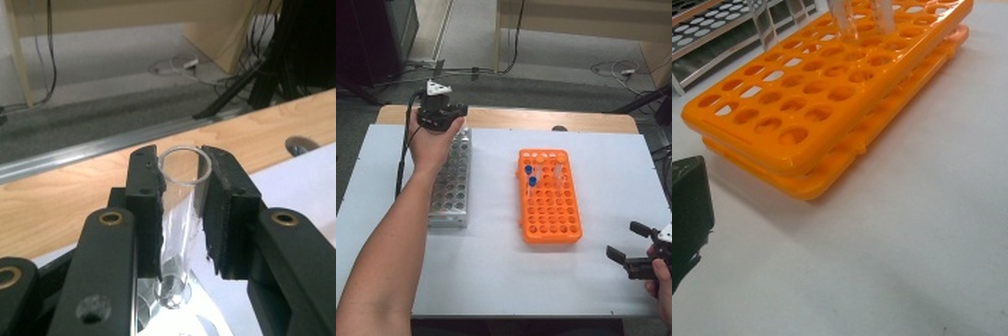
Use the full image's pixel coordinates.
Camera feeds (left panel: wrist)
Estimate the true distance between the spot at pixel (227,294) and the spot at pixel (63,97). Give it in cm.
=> around 146.8 cm
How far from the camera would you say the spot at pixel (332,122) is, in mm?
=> around 440 mm
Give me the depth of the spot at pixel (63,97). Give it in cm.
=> around 150.2 cm
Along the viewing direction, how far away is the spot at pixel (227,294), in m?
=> around 0.227 m
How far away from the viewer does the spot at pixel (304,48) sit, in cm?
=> around 132.7 cm
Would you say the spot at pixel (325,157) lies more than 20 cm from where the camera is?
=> yep
